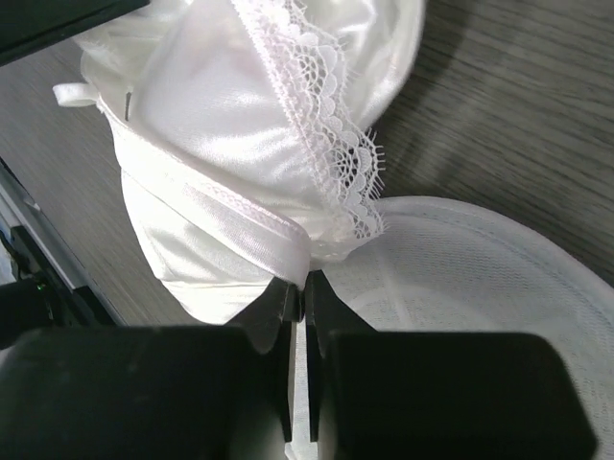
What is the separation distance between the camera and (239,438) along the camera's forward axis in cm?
4.3

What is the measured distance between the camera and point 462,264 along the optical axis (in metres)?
0.123

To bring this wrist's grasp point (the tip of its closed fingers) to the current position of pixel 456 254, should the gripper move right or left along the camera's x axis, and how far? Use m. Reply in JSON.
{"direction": "right", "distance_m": 0.051}

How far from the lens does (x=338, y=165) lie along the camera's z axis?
12.6 centimetres

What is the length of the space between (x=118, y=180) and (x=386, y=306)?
0.730ft

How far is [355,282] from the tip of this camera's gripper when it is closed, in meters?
0.025

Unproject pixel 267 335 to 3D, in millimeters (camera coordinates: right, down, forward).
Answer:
(-9, 22, 79)

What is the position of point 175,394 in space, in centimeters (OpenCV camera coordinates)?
(-1.1, 1.4, 3.1)

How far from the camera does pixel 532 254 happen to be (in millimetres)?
108

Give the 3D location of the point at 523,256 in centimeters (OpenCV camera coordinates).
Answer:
(6.3, 0.8, 11.0)

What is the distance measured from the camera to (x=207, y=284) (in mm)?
155

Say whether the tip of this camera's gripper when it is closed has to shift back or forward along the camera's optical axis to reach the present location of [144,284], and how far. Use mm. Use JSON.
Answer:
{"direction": "forward", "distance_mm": 135}

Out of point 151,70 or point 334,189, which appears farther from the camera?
point 151,70

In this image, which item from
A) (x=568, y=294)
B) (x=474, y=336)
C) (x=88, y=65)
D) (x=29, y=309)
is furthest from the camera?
(x=29, y=309)

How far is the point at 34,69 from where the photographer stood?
329mm

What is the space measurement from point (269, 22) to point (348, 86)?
32mm

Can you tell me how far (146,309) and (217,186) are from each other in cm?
19.9

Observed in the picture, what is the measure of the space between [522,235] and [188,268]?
12.3cm

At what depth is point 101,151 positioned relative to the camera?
0.933 feet

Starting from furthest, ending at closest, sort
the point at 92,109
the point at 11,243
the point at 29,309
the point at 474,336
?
the point at 11,243, the point at 29,309, the point at 92,109, the point at 474,336

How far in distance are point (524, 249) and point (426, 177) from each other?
0.147ft

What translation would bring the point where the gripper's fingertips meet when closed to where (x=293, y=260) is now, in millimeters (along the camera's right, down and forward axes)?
(-2, -8, -23)

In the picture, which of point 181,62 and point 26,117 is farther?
point 26,117

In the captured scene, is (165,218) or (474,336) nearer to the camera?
(474,336)

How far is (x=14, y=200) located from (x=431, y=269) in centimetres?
49.3

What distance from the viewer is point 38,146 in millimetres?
355

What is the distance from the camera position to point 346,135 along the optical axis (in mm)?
121
